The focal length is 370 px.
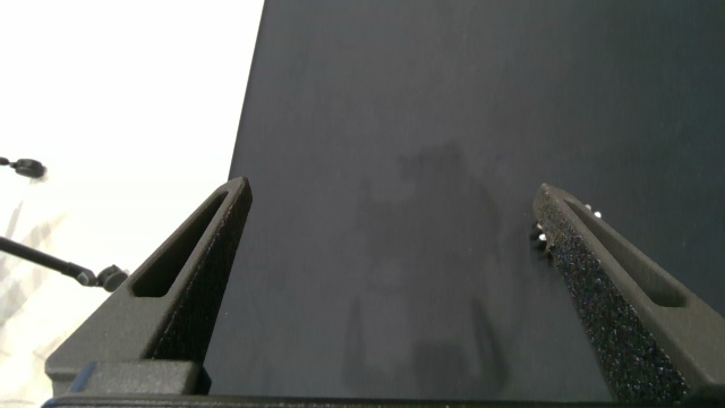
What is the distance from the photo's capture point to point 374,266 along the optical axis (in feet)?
1.128

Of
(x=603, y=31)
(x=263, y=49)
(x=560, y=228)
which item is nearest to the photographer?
(x=560, y=228)

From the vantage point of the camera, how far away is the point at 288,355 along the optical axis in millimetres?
333

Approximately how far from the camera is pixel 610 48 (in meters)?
0.373

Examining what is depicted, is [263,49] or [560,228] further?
[263,49]

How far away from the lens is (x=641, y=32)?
37.2 cm

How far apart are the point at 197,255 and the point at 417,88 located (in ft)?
1.162

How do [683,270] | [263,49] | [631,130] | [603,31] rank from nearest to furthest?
[683,270], [631,130], [603,31], [263,49]

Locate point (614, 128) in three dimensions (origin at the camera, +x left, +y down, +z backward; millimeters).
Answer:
(-239, -71, -345)

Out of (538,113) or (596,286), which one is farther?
(538,113)

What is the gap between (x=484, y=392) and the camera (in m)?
0.295

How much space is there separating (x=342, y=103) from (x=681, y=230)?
13.21 inches

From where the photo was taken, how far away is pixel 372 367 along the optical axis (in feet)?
1.039

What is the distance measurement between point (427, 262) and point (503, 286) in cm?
6.8

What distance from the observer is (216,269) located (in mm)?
94

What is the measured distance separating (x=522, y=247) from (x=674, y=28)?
27.9 centimetres

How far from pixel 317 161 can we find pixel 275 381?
21.5cm

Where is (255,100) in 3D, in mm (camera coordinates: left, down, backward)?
(126, -122, -433)

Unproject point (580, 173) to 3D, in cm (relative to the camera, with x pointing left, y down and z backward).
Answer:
(-20.1, -2.7, -33.7)

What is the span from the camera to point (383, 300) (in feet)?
1.091

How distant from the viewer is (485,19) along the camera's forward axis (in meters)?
0.412

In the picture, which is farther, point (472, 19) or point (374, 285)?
point (472, 19)
